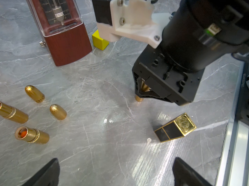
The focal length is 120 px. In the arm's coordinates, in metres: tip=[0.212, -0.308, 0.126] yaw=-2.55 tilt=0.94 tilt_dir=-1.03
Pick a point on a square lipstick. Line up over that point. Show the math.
Square lipstick: at (175, 127)
Going straight down, the gripper lands at: (112, 161)
Offset right in the image ≈ 0.082 m
Offset up in the image ≈ 0.039 m
Image right, in the arm's axes = (cos(yaw), sin(yaw)) = (cos(-2.55), sin(-2.55)) = (-0.830, -0.558)
Image up, in the arm's axes = (-sin(yaw), cos(yaw)) = (0.558, -0.830)
Move = offset right × image right + offset up × image up = 0.082 × (-0.830, -0.558) + 0.039 × (0.558, -0.830) = (-0.046, -0.078) m
Target = tip + move = (0.212, -0.308) + (-0.046, -0.078) = (0.166, -0.386) m
Distance to move = √((-0.046)² + (-0.078)²) = 0.091 m
Lined up before the move (within 0.02 m)? 0.091 ≥ 0.02, so no
